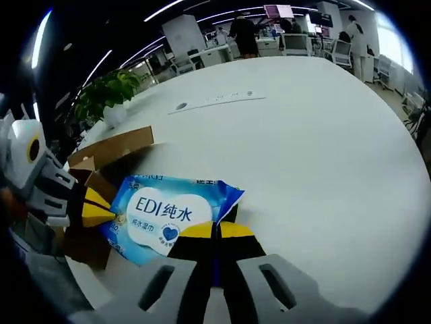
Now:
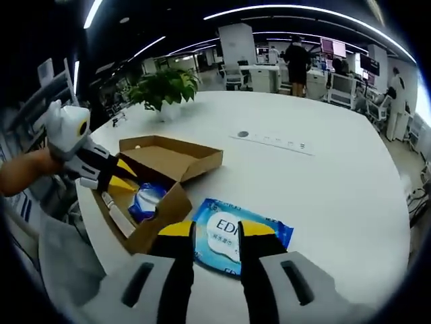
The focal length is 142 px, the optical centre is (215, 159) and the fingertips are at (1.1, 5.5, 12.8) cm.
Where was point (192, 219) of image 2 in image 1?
[113, 204]
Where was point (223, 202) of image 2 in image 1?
[142, 175]
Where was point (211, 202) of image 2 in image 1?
[132, 179]
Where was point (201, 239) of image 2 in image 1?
[121, 228]
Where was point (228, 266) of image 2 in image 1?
[154, 260]
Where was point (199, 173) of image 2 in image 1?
[123, 156]
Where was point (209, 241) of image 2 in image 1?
[128, 229]
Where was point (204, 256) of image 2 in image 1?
[127, 250]
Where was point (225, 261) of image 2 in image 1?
[150, 255]
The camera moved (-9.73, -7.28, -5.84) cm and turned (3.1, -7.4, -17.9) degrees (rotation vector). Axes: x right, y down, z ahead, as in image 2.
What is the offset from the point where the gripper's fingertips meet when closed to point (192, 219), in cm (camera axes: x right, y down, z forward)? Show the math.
Same point in image 1: (113, 204)
Lens distortion: too large to triangulate
Estimated depth: about 23.2 cm
Right of the camera: about -4.1 cm
Down from the camera: about 10.5 cm
From the fingertips = (right, down, depth) - fingertips = (-4.1, 10.5, 23.2) - (1.1, 5.5, 12.8) = (-5.2, 5.0, 10.4) cm
Between the fingers? no
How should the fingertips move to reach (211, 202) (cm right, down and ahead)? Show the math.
Same point in image 1: (132, 179)
Lens distortion: too large to triangulate
Estimated depth: about 25.9 cm
Right of the camera: about -0.8 cm
Down from the camera: about 8.0 cm
From the fingertips = (right, down, depth) - fingertips = (-0.8, 8.0, 25.9) - (1.1, 5.5, 12.8) = (-1.9, 2.5, 13.1) cm
Between the fingers? no
